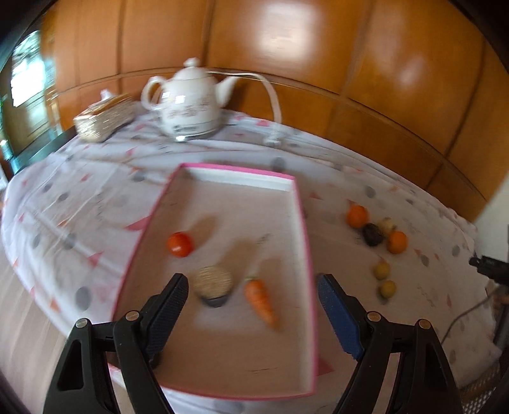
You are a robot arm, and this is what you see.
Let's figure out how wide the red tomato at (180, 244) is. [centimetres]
I'd say 3.0 centimetres.
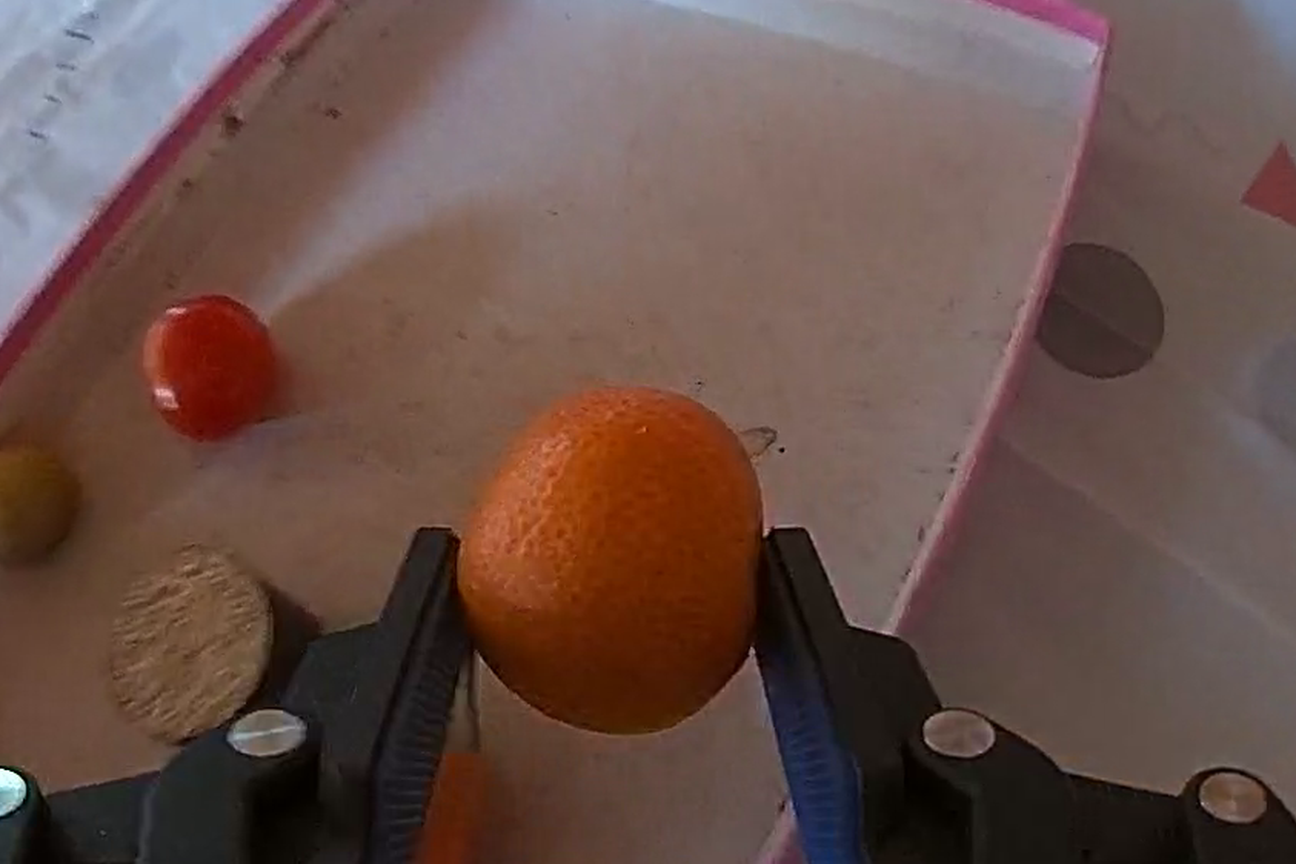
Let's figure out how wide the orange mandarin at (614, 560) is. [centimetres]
I'd say 3.3 centimetres.
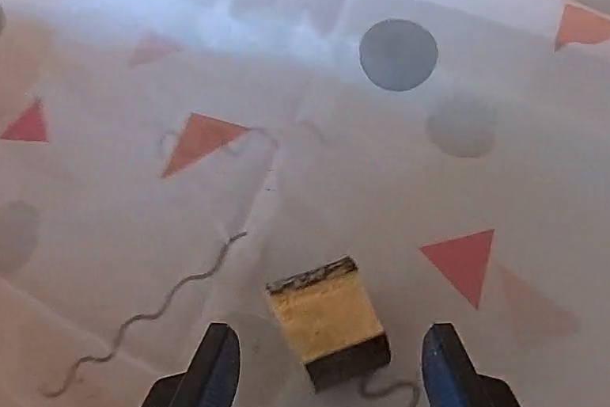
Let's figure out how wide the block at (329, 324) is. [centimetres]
I'd say 2.3 centimetres.
